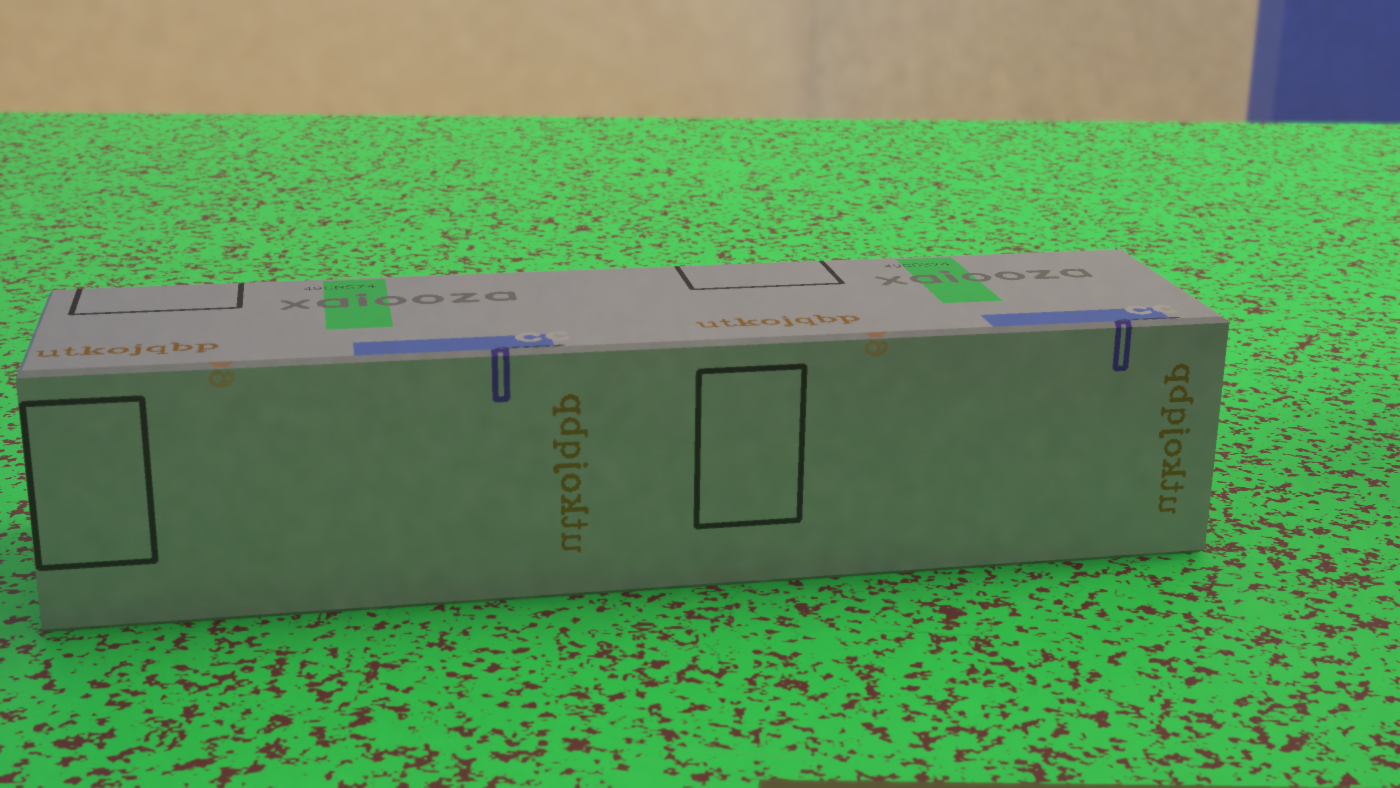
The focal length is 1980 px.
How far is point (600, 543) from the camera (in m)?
0.29
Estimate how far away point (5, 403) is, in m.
0.37
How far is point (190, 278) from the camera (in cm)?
45.6
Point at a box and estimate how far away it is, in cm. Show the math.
Location: (607, 431)
Edge pixels: (24, 462), (1222, 380)
Size in pixels = √((1222 − 24)² + (462 − 380)²) = 1201 px
Real size ≈ 17.7 cm
Depth = focal length × real size / size in pixels = 1980 × 17.7 / 1201 = 29.2 cm
